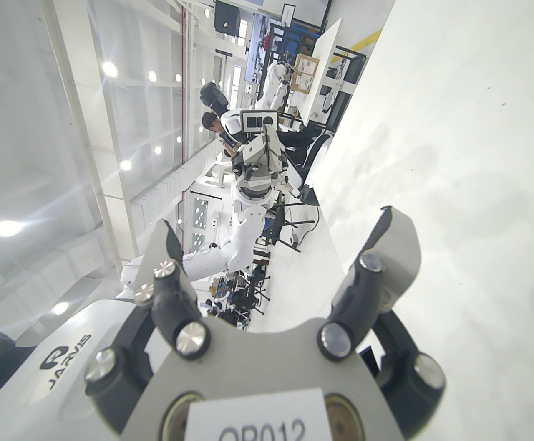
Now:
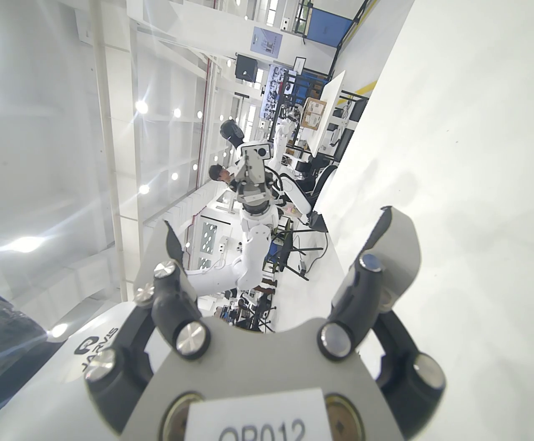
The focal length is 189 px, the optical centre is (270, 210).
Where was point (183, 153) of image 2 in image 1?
[164, 123]
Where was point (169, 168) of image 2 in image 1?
[150, 141]
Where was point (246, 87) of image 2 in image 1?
[228, 43]
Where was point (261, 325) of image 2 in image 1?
[256, 294]
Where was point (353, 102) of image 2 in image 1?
[347, 60]
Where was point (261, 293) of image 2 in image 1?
[255, 264]
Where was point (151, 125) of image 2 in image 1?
[124, 91]
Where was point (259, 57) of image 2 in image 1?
[241, 4]
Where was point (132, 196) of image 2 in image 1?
[114, 172]
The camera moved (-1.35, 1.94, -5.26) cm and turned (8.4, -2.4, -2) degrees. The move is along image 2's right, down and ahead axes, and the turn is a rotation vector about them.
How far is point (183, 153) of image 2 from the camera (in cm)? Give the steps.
Match in image 1: (164, 123)
Lens distortion: small
With the camera's turn undone = (164, 123) rotated by (-8.4, 2.4, 2) degrees = (182, 153)
Parallax in x = 182 - 183 = -1 px, too small to triangulate
Depth by eye ≈ 505.4 cm
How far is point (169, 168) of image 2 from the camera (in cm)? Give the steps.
Match in image 1: (150, 141)
Lens distortion: small
With the camera's turn undone = (150, 141) rotated by (-8.4, 2.4, 2) degrees = (167, 169)
Parallax in x = 167 - 169 = -2 px, too small to triangulate
Depth by eye ≈ 469.5 cm
